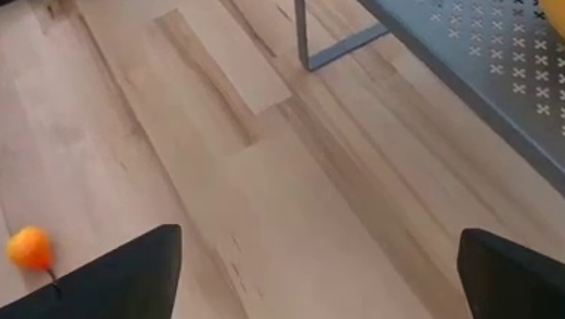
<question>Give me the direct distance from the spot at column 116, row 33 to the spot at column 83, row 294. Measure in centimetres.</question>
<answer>49.8 centimetres</answer>
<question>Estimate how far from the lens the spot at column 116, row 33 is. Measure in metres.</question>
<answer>0.517 metres</answer>
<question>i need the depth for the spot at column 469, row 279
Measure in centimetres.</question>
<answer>10.6 centimetres</answer>
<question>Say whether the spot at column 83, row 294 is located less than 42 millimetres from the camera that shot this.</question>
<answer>No</answer>
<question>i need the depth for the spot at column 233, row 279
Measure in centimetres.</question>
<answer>36.4 centimetres</answer>
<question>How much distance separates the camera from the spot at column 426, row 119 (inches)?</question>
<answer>16.7 inches</answer>
